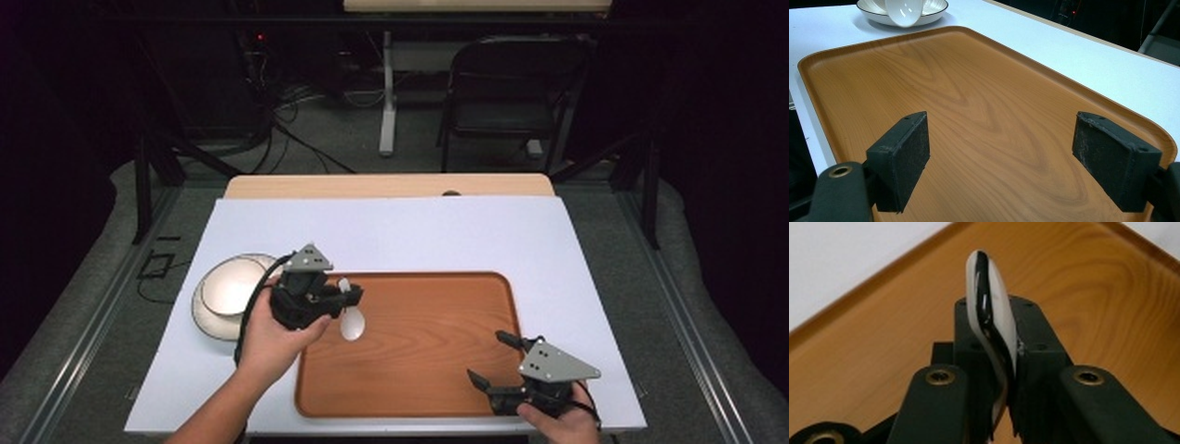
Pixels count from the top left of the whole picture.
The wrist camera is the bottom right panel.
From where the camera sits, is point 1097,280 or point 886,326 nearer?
point 886,326

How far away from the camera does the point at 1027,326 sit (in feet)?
0.32

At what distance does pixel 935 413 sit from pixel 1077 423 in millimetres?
27

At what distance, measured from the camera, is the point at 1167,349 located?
0.988ft

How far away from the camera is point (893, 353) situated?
0.25 metres

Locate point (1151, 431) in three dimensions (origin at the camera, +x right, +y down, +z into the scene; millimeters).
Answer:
(28, 17, 60)

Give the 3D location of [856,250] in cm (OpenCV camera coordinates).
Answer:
(-11.0, -7.1, 29.3)

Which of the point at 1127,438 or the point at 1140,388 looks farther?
the point at 1140,388

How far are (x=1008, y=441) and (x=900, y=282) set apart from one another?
148mm

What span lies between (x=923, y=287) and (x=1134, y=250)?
0.22m

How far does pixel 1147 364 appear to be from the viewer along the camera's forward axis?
28.9 centimetres

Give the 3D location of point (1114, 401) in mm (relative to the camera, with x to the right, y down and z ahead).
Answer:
(25, 13, 69)

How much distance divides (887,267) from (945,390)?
222mm

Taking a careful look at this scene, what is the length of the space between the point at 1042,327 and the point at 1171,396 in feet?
0.75

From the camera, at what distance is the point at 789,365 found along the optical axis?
9.04 inches

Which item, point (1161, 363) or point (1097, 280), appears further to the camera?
point (1097, 280)

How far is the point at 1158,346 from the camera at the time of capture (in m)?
0.30

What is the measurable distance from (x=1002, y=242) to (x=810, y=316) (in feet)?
0.58

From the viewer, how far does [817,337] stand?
24.3cm

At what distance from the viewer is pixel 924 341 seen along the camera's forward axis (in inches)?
10.19

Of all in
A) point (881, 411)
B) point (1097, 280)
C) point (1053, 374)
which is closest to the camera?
point (1053, 374)

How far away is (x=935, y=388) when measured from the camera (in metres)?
0.07

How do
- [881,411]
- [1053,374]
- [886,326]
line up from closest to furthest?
[1053,374], [881,411], [886,326]
